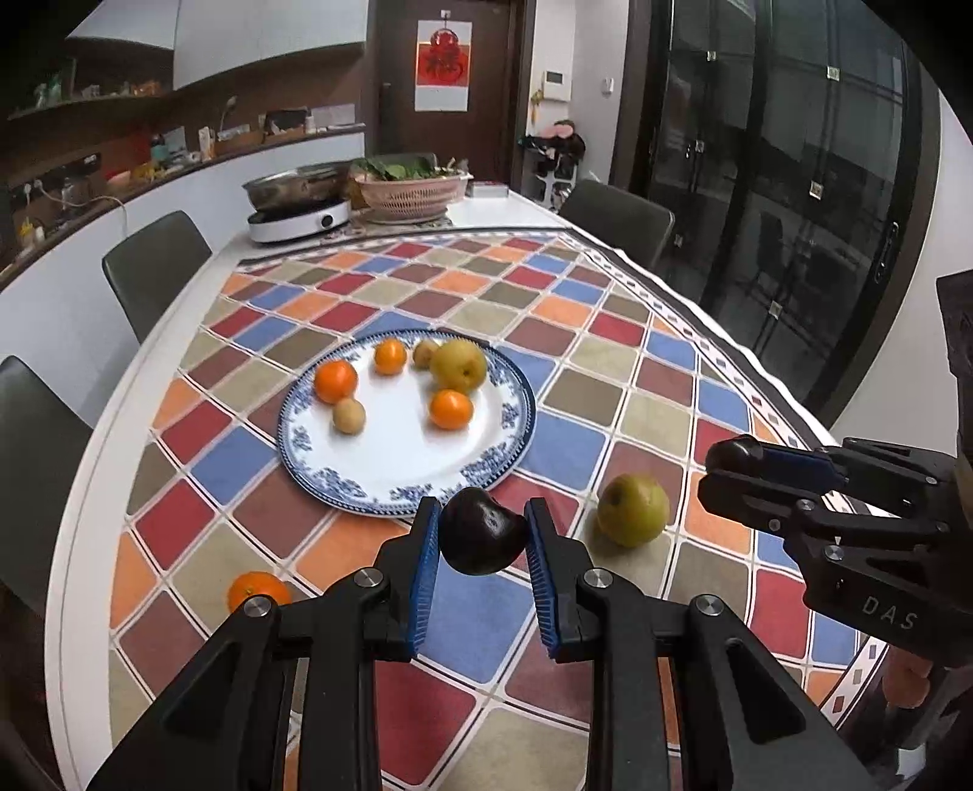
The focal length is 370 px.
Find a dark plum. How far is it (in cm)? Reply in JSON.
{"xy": [482, 538], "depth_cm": 10.7}
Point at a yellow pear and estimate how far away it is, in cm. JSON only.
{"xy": [458, 365], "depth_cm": 30.5}
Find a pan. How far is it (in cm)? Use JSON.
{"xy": [298, 188], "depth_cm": 58.6}
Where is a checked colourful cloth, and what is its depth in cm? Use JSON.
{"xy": [609, 341], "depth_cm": 42.0}
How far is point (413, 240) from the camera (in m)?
0.646
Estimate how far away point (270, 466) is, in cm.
26.4
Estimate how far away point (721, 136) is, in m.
0.988
